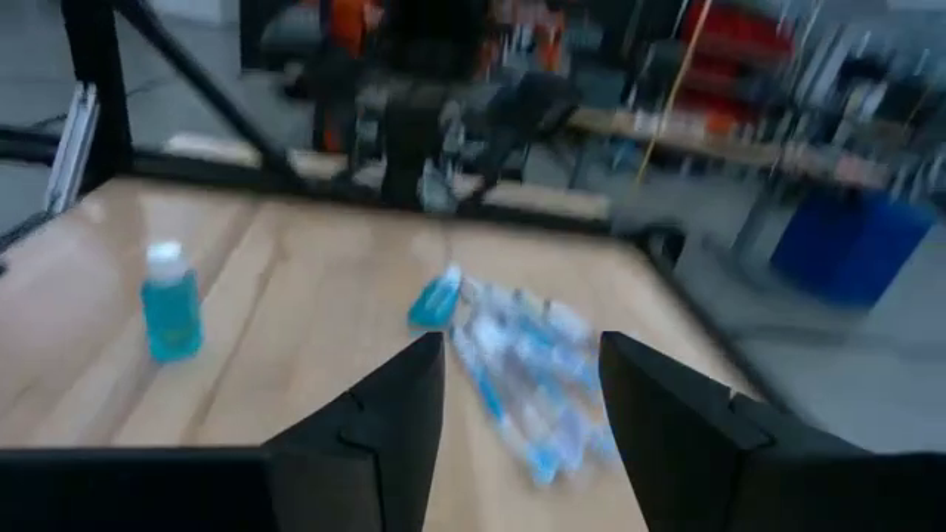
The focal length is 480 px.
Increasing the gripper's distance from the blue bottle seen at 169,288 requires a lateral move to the right.
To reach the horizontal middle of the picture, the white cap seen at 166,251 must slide right.
